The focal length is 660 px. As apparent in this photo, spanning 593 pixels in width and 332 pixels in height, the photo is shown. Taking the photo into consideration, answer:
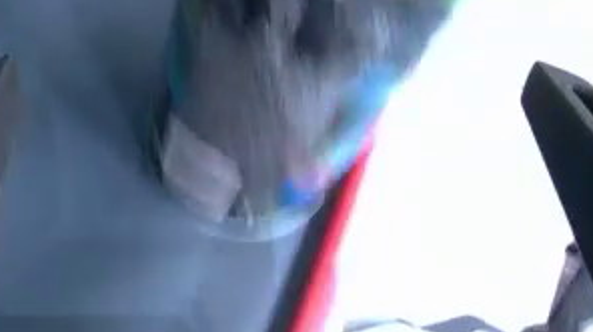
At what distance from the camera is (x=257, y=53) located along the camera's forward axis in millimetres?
139

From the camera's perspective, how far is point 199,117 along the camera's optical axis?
168 millimetres

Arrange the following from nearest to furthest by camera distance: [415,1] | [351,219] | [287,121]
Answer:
[415,1]
[287,121]
[351,219]

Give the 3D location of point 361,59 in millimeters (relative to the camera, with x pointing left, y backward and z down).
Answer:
(-13, -137, -22)

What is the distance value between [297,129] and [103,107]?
0.09m

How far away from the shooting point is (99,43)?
23.3 centimetres

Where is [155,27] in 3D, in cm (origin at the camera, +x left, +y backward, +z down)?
(5.4, -24.1, -5.3)

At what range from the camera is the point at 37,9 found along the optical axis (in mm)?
233

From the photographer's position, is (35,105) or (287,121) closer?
(287,121)

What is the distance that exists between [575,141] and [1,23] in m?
0.20

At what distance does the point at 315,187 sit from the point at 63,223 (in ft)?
0.26

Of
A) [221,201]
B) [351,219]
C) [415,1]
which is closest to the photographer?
[415,1]

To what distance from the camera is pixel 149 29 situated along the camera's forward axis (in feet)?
0.79

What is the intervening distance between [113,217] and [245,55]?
9.1 centimetres

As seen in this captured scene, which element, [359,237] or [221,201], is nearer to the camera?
[221,201]

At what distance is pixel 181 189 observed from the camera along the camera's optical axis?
0.20 meters

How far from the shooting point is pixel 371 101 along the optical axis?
0.15 meters

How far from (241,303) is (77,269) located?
0.169 ft

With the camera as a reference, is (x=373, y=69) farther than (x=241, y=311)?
No

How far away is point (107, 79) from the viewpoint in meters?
0.23

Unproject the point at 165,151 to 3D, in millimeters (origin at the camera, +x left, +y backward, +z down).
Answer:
(41, -199, -4)

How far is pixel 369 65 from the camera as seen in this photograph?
0.14 metres
